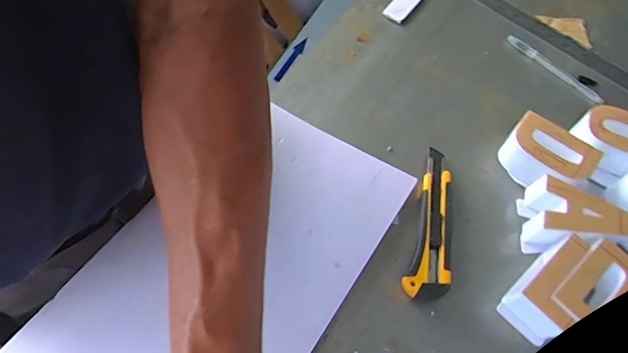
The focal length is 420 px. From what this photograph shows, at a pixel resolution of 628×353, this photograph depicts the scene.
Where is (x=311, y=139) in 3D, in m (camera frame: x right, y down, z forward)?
(-0.003, -0.041, 0.460)

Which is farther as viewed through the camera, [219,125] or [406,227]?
[406,227]

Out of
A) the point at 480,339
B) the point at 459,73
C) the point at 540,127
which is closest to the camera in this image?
the point at 480,339

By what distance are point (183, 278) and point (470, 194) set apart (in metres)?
0.330

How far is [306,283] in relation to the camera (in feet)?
1.290

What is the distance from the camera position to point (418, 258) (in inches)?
15.87

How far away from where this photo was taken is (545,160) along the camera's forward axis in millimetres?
416

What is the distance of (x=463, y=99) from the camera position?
487mm

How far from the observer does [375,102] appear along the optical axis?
1.615 ft

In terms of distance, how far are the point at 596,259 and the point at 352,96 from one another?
29.7 centimetres

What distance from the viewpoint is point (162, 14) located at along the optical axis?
0.210 meters

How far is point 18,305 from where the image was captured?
38.2 centimetres

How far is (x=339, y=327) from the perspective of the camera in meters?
0.382

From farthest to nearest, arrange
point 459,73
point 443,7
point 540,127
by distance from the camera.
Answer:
point 443,7
point 459,73
point 540,127

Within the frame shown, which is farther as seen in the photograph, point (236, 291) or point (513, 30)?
point (513, 30)

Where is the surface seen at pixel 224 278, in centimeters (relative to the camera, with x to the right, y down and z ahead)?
(-4.8, 5.5, 22.4)

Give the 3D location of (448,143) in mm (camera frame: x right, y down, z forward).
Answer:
(149, -37, 460)

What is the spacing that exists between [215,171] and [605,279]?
0.373m

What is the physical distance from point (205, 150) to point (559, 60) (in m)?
0.519

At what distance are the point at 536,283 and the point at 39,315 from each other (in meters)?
0.449

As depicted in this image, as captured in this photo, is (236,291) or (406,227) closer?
(236,291)

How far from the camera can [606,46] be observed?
561 mm

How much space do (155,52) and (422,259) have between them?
298mm
